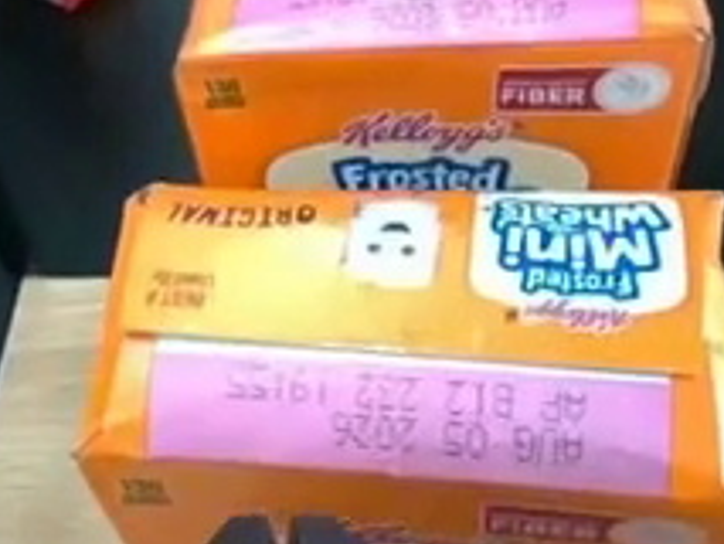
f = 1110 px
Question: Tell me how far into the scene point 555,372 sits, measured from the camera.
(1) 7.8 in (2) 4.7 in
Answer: 2

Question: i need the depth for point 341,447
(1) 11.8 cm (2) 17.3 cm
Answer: 1

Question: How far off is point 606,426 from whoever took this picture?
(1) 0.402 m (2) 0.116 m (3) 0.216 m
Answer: 2

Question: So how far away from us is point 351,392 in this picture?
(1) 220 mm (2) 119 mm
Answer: 2

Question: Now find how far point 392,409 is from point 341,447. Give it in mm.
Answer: 7 mm.

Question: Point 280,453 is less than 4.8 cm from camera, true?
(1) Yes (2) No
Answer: 2

